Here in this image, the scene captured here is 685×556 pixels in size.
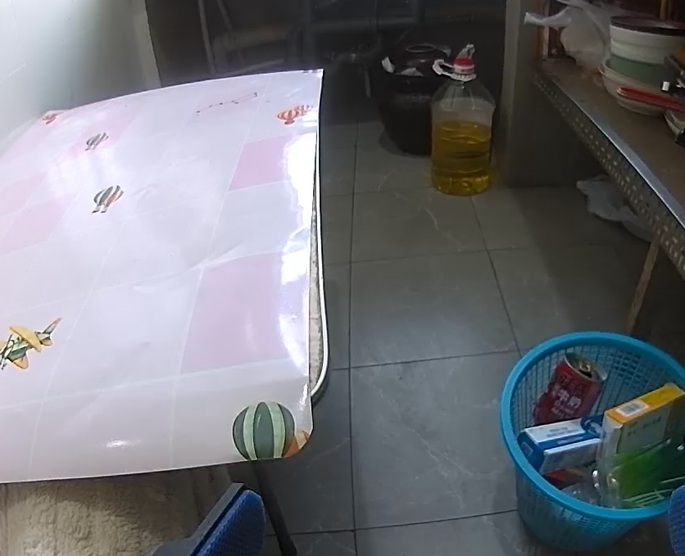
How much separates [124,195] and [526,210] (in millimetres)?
952

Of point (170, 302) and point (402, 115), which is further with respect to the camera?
point (402, 115)

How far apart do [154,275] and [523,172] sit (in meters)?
1.067

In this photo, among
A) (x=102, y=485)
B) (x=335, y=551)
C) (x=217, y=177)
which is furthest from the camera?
(x=335, y=551)

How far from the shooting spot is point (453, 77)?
1.078 metres

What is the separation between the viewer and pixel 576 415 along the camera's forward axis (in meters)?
0.540

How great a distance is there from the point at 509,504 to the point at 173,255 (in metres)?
0.548

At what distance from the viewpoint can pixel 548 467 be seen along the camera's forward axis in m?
0.486

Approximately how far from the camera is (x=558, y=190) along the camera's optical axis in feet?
3.942

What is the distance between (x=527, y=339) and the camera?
0.841 m

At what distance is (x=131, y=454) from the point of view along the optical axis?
0.226 meters

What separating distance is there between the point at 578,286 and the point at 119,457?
90.8 cm

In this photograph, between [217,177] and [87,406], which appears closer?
[87,406]

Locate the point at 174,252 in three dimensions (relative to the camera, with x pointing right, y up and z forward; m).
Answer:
(-0.123, 0.021, 0.354)

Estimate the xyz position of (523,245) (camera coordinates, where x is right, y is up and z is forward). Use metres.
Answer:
(0.388, 0.077, 1.048)

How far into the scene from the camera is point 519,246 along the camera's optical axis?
104.4 cm

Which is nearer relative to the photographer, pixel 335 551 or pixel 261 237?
pixel 261 237

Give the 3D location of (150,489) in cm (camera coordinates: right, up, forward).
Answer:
(-11.8, -11.5, 26.1)

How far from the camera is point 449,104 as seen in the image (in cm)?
112.1

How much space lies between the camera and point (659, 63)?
64.6 cm

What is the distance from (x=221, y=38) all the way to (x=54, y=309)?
5.173ft

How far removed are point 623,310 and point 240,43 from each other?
58.79 inches

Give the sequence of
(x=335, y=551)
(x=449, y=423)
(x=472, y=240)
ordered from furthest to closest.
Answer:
(x=472, y=240)
(x=449, y=423)
(x=335, y=551)
